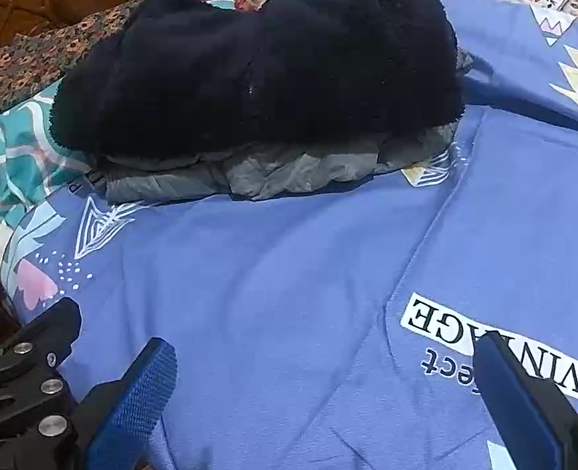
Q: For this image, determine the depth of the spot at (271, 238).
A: 398 mm
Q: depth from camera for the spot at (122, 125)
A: 412 mm
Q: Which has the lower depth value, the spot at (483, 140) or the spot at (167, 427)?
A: the spot at (167, 427)
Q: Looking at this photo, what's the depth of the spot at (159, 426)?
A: 264 mm
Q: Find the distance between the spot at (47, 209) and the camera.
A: 465 mm
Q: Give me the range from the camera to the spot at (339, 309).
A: 326 mm
